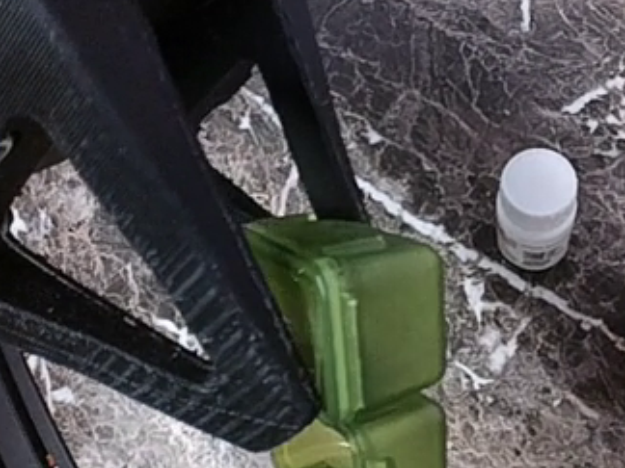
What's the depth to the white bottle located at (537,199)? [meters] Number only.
0.240
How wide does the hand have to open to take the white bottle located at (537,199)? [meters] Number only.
0.030
